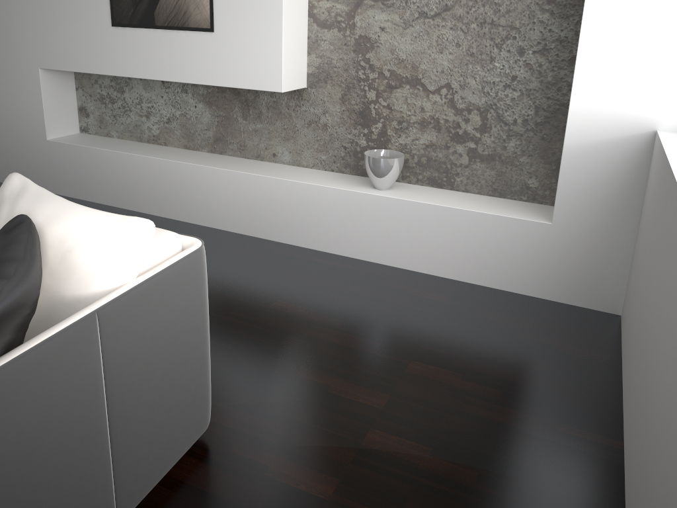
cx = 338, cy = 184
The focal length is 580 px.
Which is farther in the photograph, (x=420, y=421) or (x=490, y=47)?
(x=490, y=47)

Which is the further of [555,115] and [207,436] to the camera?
[555,115]

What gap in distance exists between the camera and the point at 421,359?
2.29 metres

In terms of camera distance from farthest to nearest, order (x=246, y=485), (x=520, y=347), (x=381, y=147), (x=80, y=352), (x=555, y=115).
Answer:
(x=381, y=147)
(x=555, y=115)
(x=520, y=347)
(x=246, y=485)
(x=80, y=352)

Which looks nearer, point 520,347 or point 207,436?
point 207,436

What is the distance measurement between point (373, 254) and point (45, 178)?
2.48m

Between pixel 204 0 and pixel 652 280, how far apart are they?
256cm

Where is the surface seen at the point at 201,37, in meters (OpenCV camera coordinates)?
(-0.77, -0.82, 3.27)

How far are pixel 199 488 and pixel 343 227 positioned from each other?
5.64ft

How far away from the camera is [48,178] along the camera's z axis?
4.09 meters

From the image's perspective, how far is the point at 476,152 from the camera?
307 centimetres

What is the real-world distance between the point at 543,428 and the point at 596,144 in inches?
49.1

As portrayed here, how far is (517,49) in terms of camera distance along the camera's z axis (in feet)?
9.38

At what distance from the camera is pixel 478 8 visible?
2.88 metres

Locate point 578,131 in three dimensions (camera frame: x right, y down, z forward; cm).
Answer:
(106, -23, 257)

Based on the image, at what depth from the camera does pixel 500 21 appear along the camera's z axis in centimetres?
286

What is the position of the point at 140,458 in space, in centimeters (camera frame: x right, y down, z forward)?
(-51, 70, 149)

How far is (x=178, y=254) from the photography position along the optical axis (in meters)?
1.58

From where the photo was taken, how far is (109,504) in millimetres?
1403

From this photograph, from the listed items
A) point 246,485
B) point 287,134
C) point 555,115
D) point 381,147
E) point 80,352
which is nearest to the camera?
point 80,352

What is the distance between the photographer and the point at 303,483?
5.49ft

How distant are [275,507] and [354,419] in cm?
43

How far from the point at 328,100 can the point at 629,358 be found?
2000mm
